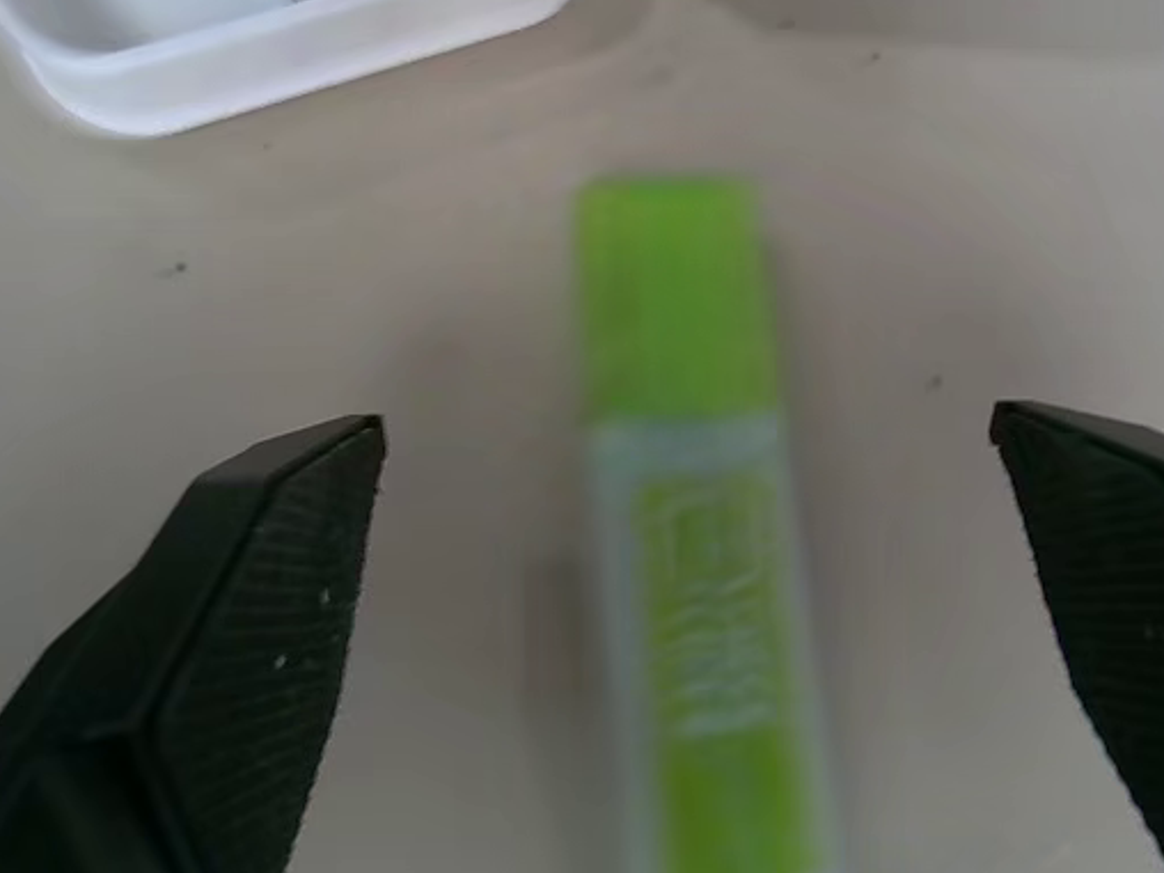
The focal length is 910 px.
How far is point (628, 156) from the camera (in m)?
0.14
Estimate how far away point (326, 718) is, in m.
0.08
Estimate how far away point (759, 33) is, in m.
0.16
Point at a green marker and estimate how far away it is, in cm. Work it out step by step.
Location: (725, 784)
Opposite edges: (602, 554), (796, 539)
Size in pixels = √((796 - 602)² + (554 - 539)²) = 195 px
Real size ≈ 2.6 cm
Distance from the camera = focal length × real size / size in pixels = 910 × 2.6 / 195 = 12.1 cm
